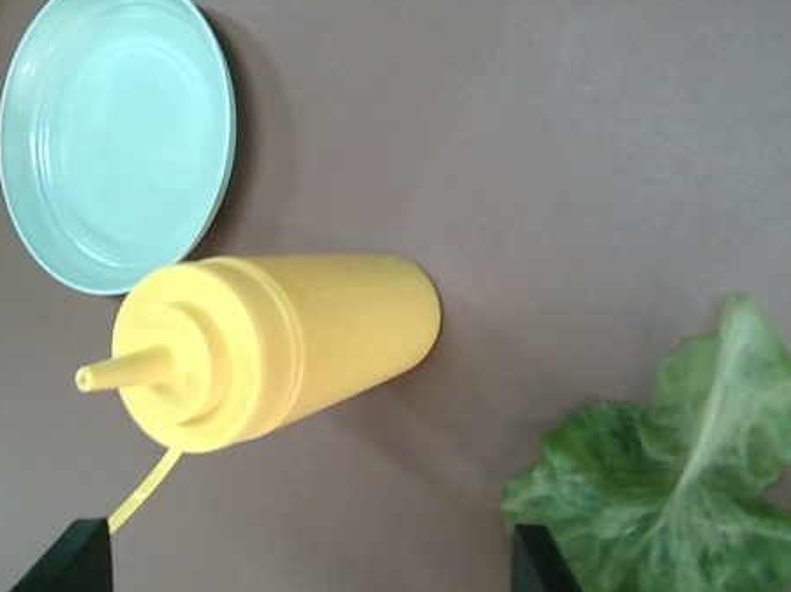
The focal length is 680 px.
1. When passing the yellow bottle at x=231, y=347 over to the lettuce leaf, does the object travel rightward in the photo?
Yes
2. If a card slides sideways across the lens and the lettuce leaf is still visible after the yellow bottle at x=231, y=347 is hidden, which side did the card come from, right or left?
Left
